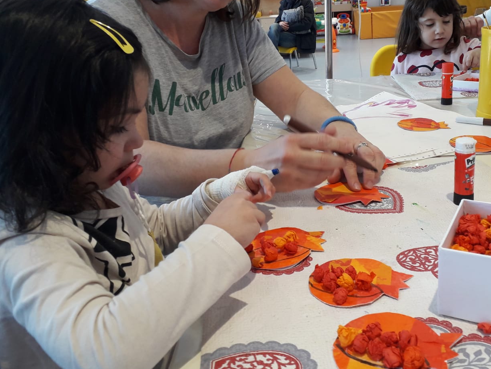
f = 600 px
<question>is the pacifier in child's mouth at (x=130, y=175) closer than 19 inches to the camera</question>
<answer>no</answer>
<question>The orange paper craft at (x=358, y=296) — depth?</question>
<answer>23.8 inches.</answer>
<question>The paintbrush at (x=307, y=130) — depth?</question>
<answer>About 38.3 inches from the camera.</answer>
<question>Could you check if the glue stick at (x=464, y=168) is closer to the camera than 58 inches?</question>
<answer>yes</answer>
